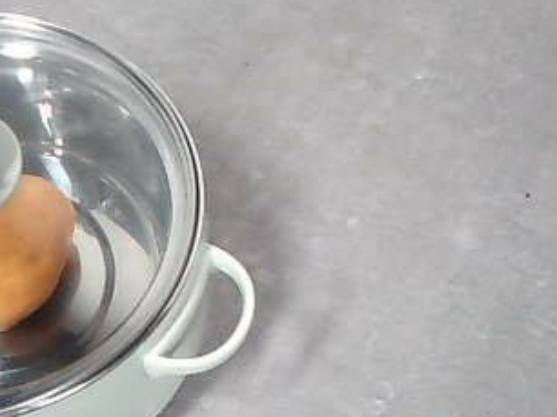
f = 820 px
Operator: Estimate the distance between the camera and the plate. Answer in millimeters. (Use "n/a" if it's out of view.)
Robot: n/a
Operator: Is a potato in the frame? (Y/N)
Robot: Y.
Operator: Give a pixel on the lid, and its distance along the optical axis in millimeters. (Use "n/a" if it's out of view.)
Robot: 68,133, 471 mm
